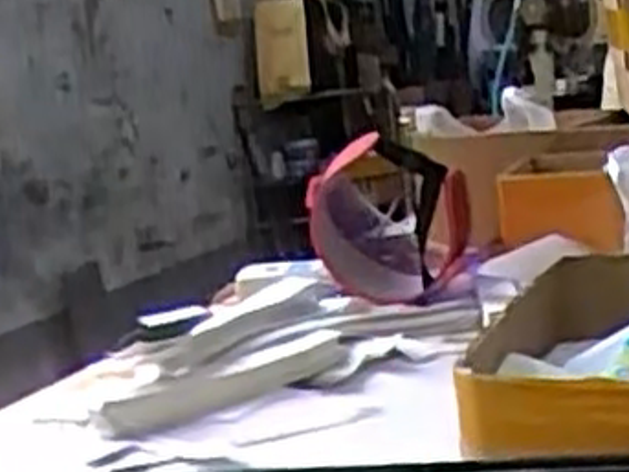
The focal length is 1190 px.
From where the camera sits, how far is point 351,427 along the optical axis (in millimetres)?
972

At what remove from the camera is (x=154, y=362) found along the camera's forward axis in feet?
3.437

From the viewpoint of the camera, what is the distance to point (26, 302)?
269.3cm

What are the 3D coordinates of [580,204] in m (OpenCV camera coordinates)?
(0.303, -0.035, 1.324)

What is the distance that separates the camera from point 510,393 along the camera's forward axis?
2.355ft

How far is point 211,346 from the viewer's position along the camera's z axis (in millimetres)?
1060

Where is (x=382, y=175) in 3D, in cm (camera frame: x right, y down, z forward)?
(8.5, -7.4, 145.9)

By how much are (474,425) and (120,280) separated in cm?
221.3

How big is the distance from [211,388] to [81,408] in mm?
111

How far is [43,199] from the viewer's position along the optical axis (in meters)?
2.645

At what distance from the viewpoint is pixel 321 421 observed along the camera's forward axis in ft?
3.219

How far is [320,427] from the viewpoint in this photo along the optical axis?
3.203 ft

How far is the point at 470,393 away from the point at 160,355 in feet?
1.277

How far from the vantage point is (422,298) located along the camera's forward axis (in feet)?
4.018

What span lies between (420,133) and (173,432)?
25.34 inches

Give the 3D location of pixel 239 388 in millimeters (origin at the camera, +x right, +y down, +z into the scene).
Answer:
(-61, 128, 1024)

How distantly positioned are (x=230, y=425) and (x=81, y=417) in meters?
0.132
